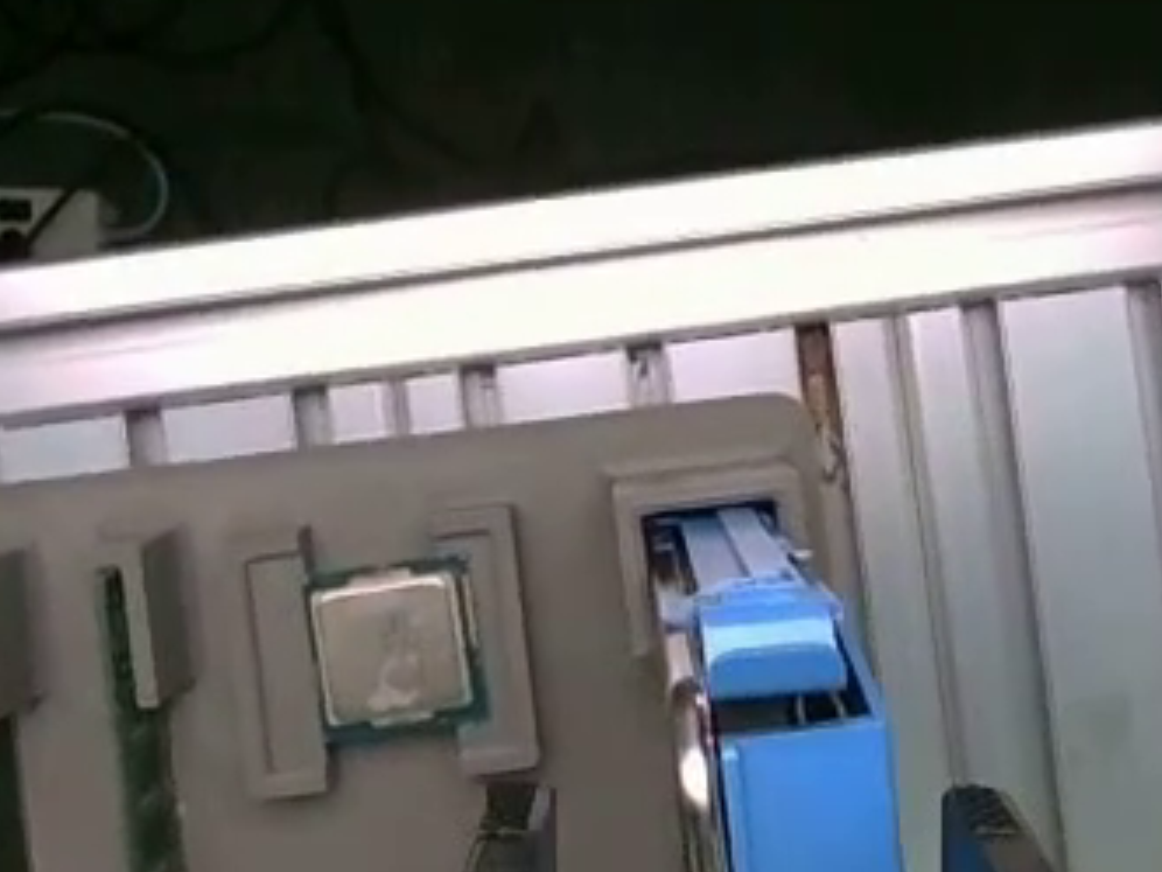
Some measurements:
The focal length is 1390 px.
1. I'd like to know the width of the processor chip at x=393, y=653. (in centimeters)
3.4 cm.
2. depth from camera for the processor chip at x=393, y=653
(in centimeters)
30.6 cm.
